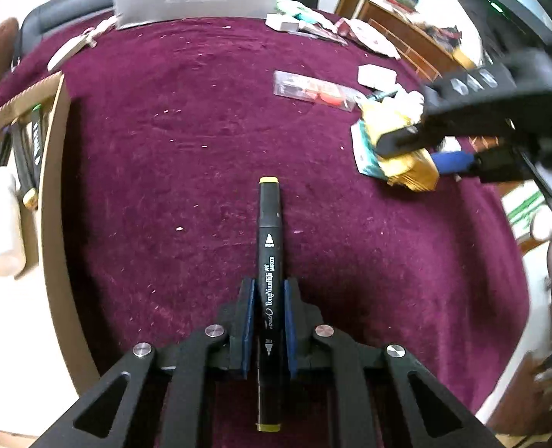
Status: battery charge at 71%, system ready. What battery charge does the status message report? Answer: 71%
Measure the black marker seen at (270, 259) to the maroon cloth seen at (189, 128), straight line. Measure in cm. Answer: 12.1 cm.
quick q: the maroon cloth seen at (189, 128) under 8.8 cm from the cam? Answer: No.
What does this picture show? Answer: It shows a robot-style gripper positioned at a black pen on a table with a dark purple covering.
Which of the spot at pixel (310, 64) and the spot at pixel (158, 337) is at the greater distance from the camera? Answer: The spot at pixel (310, 64).
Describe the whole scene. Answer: A black marker-like pen lies on a table covered in dark purple cloth, with black gripper fingers reaching in from the bottom edge. An open box holding a few items sits on the left, and assorted small items are gathered toward the upper right. Another dark mechanical part comes in from the right edge.
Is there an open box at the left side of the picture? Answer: Yes, an open box is partly visible at the left.
